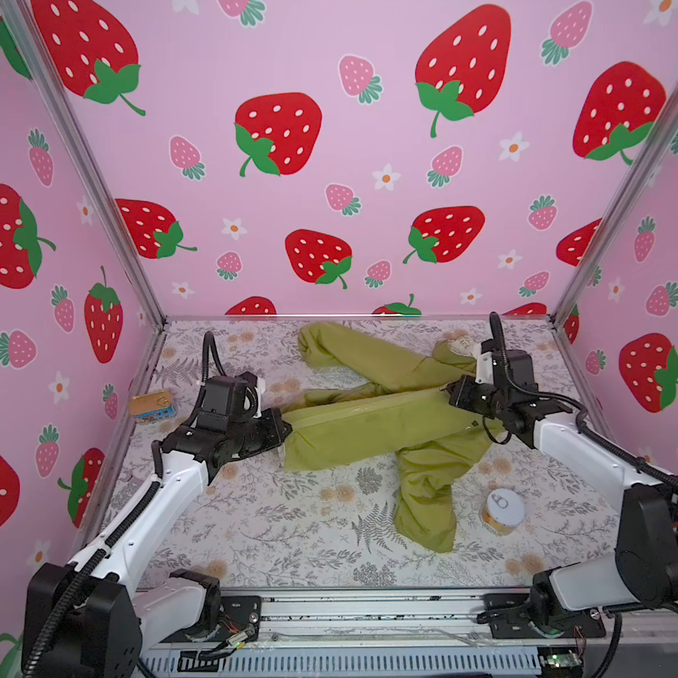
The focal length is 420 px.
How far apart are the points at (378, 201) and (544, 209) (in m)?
0.41
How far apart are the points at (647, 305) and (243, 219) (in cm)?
94.7
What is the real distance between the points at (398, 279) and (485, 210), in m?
0.28
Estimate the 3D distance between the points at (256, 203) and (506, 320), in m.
0.78
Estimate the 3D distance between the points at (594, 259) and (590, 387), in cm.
34.1
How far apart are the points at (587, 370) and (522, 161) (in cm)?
59.1
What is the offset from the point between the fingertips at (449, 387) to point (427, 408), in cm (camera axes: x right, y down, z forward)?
-4.7, 4.6, -0.2
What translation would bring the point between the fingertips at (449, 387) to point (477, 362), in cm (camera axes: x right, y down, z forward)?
3.5, -5.5, -8.3
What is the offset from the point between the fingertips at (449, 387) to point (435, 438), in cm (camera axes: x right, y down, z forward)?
-2.8, 11.3, 1.0
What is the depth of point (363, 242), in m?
1.09
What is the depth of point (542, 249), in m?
1.11
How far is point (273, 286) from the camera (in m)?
1.20
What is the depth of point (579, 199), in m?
1.00
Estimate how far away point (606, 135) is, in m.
0.89
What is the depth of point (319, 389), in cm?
108.4
